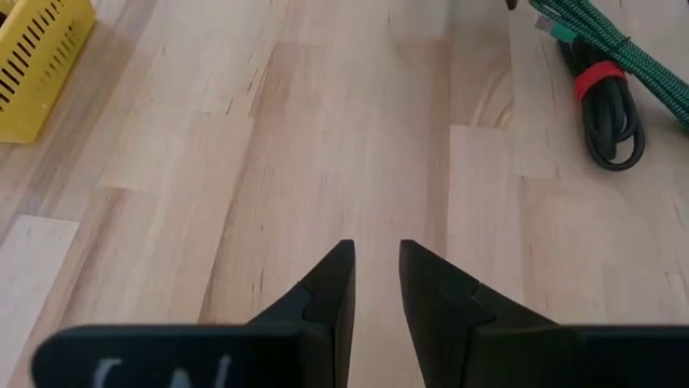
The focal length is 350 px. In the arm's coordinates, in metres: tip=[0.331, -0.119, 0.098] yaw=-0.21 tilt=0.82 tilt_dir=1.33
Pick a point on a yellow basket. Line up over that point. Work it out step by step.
Yellow basket: pixel (46, 27)
Where the gripper would land: (361, 311)
Error right in the picture ~ -0.213 m
Error up in the picture ~ 0.178 m
Picture right, in the arm's axes = (cos(yaw), sin(yaw)) = (cos(-0.21), sin(-0.21)) = (0.978, -0.208)
Picture up, in the arm's axes = (-sin(yaw), cos(yaw)) = (0.208, 0.978)
Move = error right * picture right + error up * picture up = -0.213 * (0.978, -0.208) + 0.178 * (0.208, 0.978) = (-0.171, 0.218) m
New position = tip + move = (0.331, -0.119) + (-0.171, 0.218) = (0.160, 0.099) m
Length of the move = sqrt((-0.171)**2 + 0.218**2) = 0.277 m
Already lined up (within 0.02 m)? 0.277 >= 0.02, so no
